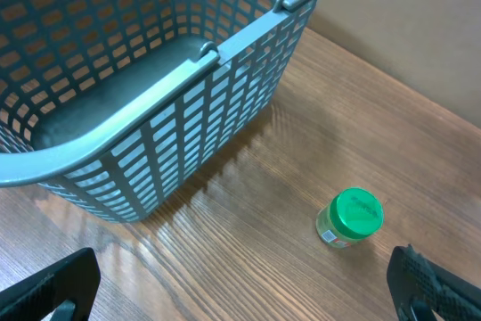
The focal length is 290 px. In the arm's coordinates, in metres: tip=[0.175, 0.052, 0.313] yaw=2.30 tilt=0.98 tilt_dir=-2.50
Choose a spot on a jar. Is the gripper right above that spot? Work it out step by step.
Jar: pixel (349, 218)
Going straight down, the gripper lands at: (210, 308)
Gap right in the image ≈ 0.170 m
Gap up in the image ≈ 0.102 m
Image right, in the arm's axes = (cos(yaw), sin(yaw)) = (cos(2.30), sin(2.30)) = (-0.666, 0.746)
Image up, in the arm's axes = (-sin(yaw), cos(yaw)) = (-0.746, -0.666)
Move = gap right * image right + gap up * image up = 0.170 * (-0.666, 0.746) + 0.102 * (-0.746, -0.666) = (-0.189, 0.059) m
Target = tip + move = (0.175, 0.052) + (-0.189, 0.059) = (-0.014, 0.111) m
Distance to move = sqrt((-0.189)^2 + 0.059^2) = 0.198 m
Lined up (within 0.02 m)? 0.198 >= 0.02, so no
